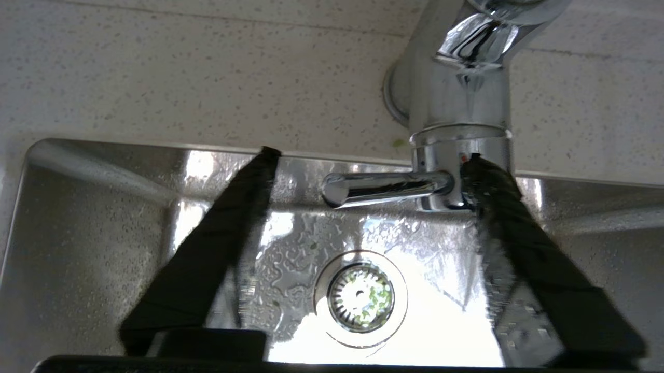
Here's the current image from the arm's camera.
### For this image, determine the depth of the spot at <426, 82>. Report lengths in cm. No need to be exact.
~15 centimeters.

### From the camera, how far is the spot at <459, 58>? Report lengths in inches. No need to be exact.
~6 inches.

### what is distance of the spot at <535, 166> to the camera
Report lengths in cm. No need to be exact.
~21 centimeters.

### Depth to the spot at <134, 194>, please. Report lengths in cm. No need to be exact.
~32 centimeters.

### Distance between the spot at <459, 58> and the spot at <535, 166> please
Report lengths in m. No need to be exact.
~0.11 meters.

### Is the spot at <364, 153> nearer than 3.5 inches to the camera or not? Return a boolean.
False

